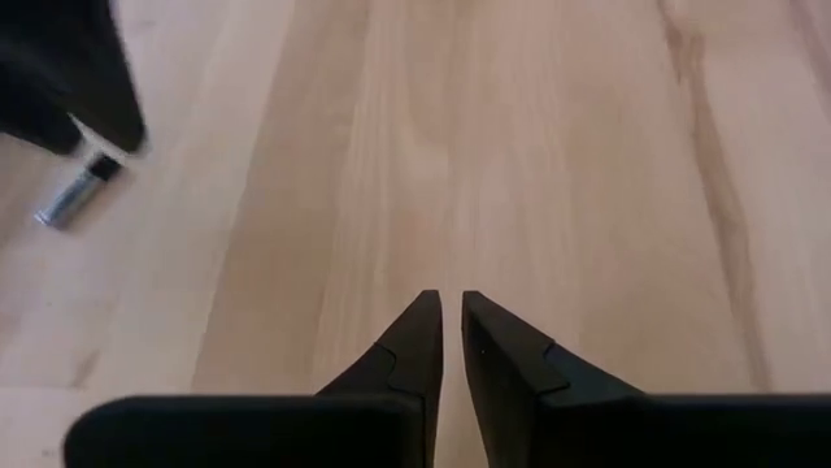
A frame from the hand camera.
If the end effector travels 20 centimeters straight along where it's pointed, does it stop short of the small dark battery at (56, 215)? no
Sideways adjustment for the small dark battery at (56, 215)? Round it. left 19 centimeters
